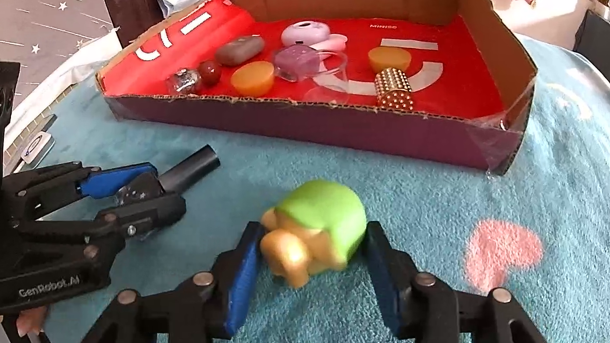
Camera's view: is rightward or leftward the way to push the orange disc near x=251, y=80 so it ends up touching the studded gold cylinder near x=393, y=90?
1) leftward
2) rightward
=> 2) rightward
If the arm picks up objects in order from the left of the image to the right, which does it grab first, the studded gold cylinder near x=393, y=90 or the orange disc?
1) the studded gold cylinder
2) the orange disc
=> 2) the orange disc
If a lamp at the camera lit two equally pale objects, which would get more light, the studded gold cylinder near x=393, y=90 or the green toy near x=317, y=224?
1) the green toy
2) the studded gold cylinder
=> 1) the green toy
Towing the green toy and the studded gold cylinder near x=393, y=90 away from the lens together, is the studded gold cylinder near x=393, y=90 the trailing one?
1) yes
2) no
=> 2) no
